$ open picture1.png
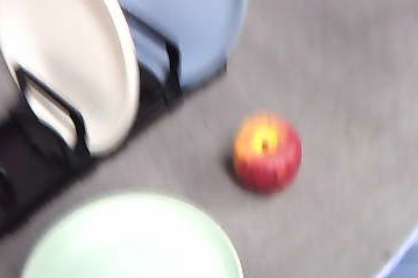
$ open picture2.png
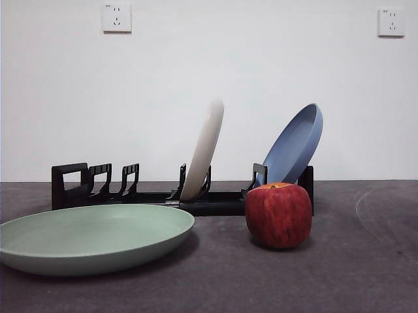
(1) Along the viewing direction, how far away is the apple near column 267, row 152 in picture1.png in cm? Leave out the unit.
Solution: 52.6
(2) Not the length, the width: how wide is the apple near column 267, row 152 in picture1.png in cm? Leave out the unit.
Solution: 7.1
